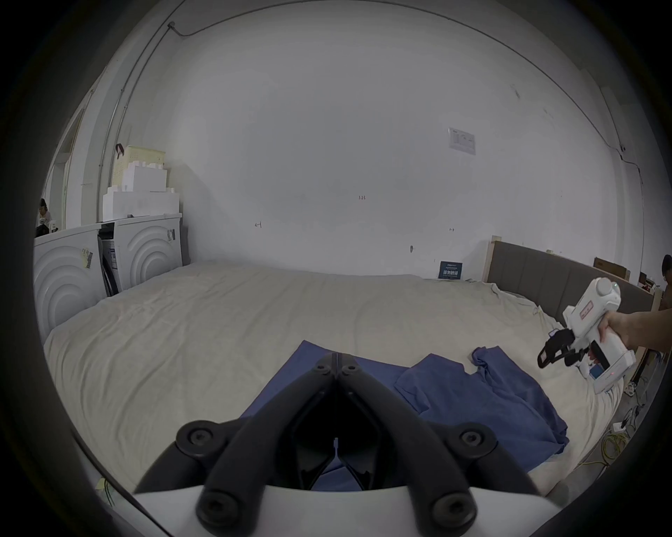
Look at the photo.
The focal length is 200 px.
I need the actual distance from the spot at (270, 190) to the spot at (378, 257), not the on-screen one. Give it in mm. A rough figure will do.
799
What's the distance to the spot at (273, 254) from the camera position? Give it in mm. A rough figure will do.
1233
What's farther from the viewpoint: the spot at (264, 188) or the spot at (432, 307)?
spot at (264, 188)
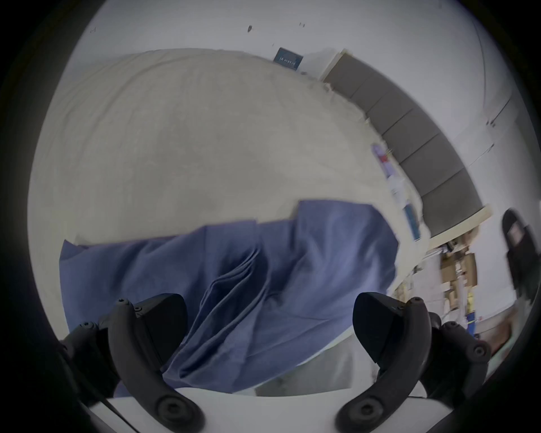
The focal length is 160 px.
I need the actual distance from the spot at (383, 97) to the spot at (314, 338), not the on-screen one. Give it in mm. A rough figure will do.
919
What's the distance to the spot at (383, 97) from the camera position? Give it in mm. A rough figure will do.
487
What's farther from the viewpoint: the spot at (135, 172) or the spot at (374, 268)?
spot at (374, 268)
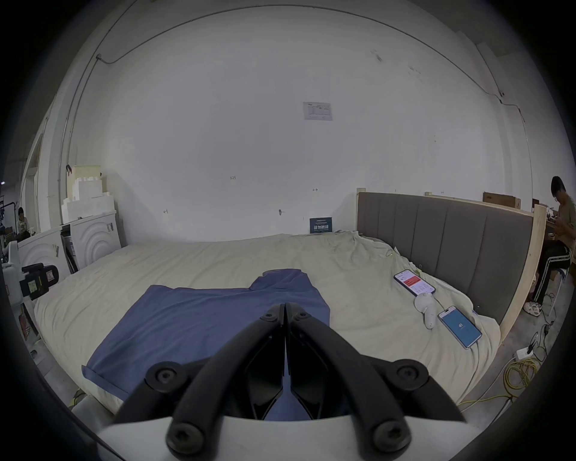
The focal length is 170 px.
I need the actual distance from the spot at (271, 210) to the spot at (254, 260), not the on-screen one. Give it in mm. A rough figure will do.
546
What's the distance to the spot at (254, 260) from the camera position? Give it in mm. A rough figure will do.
808
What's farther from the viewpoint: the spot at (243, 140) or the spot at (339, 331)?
spot at (243, 140)
